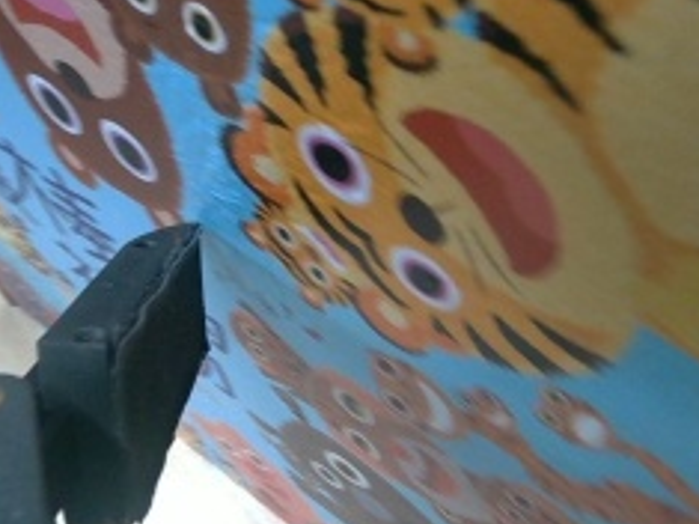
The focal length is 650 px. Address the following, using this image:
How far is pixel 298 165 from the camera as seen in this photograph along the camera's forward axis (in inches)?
3.55

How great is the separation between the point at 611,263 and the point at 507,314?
19 mm

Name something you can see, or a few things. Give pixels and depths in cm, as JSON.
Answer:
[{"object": "cover", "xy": [456, 168], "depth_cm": 7.2}]

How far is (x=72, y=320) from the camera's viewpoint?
0.074m

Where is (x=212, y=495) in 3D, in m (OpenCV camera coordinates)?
(-0.054, 0.091, 0.257)

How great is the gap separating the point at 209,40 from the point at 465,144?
38 millimetres

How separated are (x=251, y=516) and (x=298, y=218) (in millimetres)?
192

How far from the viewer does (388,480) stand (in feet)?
0.499

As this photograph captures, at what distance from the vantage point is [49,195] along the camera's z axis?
6.52 inches

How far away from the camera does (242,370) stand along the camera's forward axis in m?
0.163

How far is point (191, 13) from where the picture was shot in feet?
0.270

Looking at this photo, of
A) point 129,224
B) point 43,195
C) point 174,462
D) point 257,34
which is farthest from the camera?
point 174,462

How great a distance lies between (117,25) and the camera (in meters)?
0.095

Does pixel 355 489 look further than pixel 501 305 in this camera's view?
Yes

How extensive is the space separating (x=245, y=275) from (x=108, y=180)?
0.036 metres

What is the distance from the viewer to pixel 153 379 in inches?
3.10

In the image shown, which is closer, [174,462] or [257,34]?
[257,34]

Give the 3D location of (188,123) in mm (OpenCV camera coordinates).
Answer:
(-22, -19, 86)
